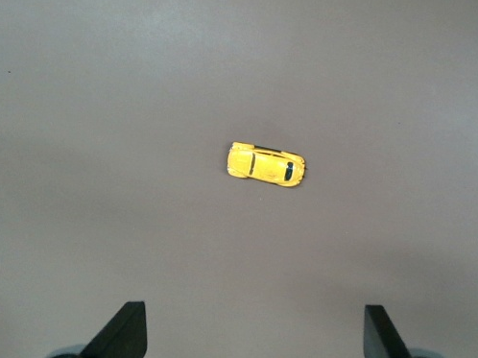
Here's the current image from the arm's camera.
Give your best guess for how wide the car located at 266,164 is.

44 mm

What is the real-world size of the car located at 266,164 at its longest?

105 mm

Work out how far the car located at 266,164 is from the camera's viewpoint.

492 mm

